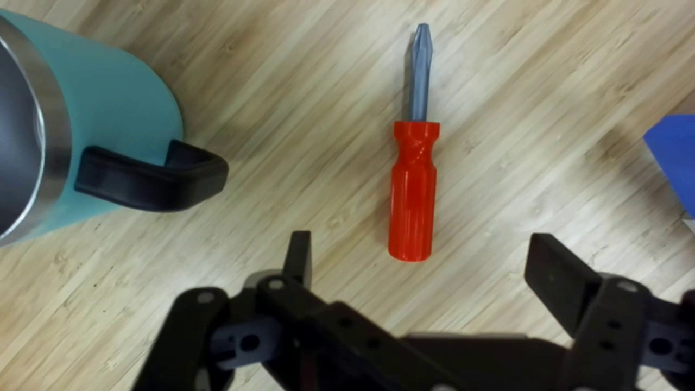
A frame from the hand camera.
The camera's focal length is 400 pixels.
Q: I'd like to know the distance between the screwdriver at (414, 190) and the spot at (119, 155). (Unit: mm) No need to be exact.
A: 141
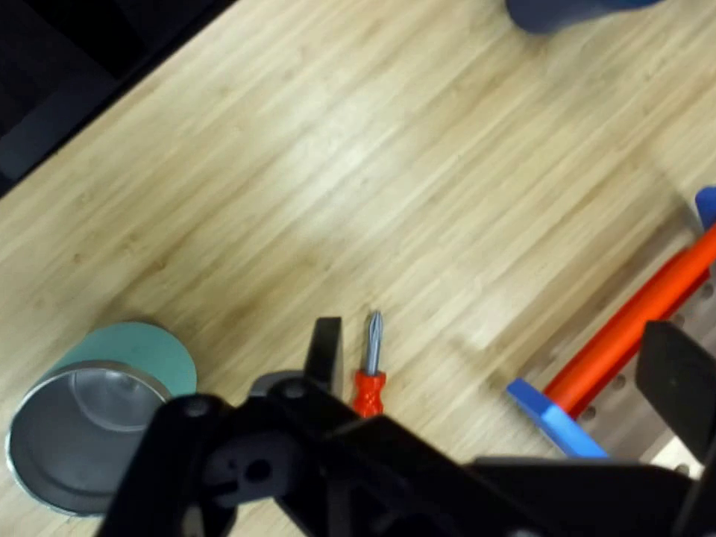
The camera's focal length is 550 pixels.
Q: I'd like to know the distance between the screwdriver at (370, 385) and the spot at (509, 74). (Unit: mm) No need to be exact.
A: 273
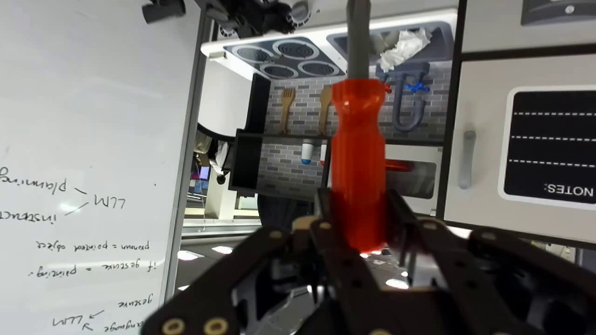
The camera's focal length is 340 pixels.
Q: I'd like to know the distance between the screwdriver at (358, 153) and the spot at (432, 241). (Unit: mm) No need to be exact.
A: 54
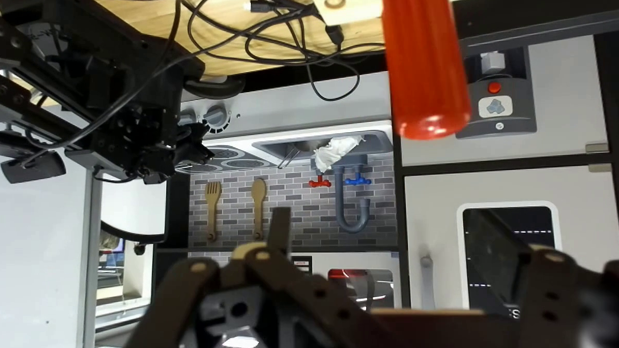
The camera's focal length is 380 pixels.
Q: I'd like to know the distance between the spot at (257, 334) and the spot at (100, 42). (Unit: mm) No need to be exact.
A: 404
